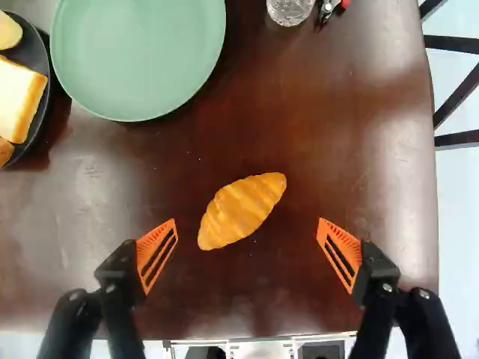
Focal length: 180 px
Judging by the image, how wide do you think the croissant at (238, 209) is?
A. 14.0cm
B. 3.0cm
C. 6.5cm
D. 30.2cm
C
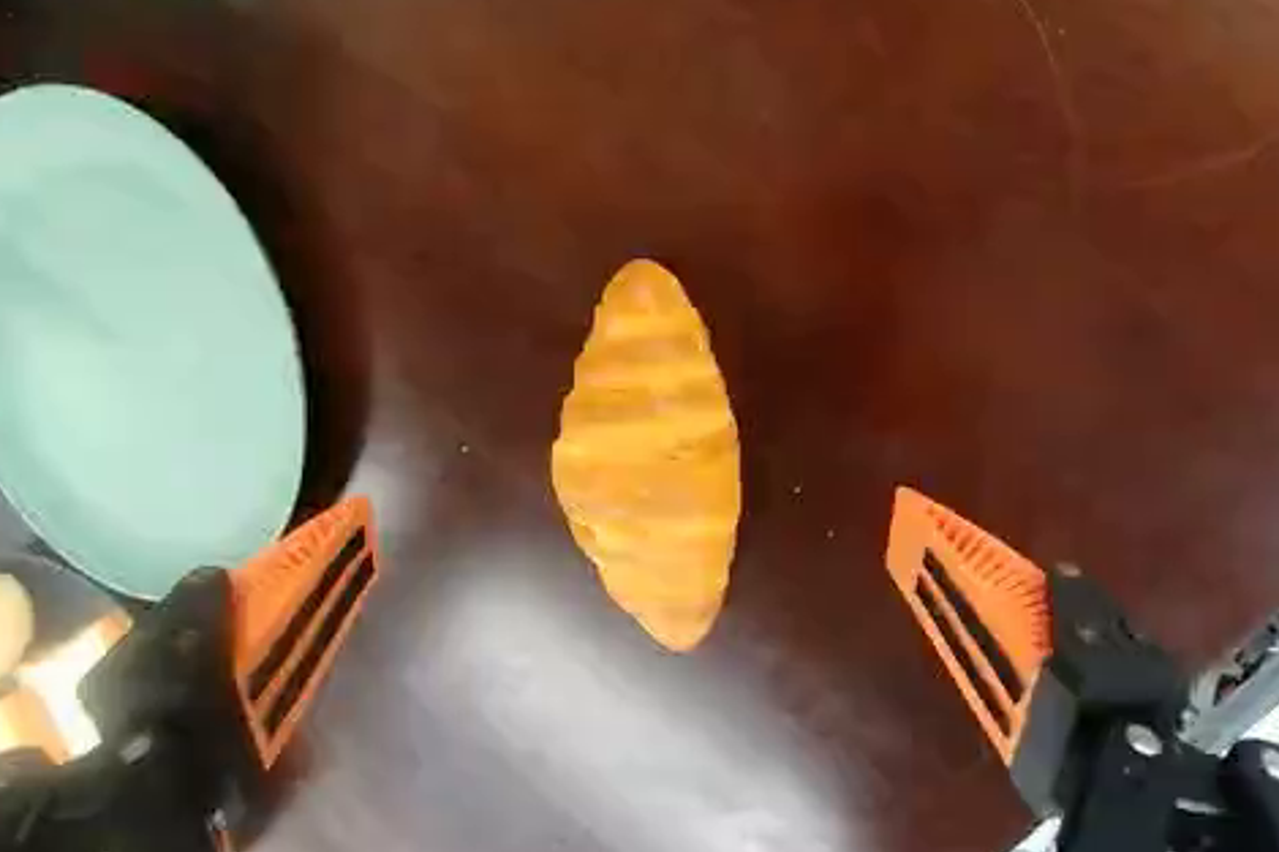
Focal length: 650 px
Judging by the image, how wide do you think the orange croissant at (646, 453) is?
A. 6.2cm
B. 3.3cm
A
